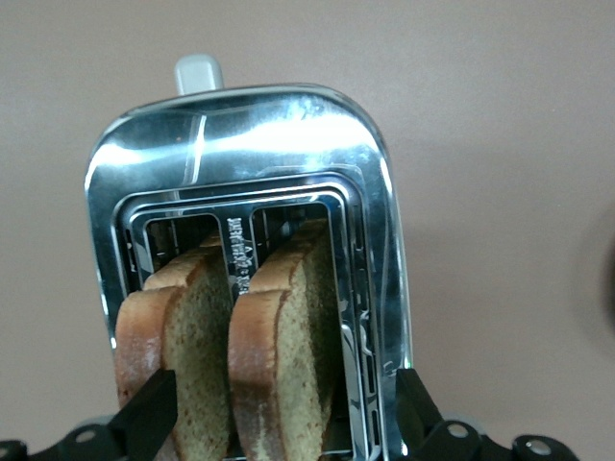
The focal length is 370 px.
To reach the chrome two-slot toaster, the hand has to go left.
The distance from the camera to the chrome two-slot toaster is 6.5 in.
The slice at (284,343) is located 0.9 in from the end effector's fingertips.
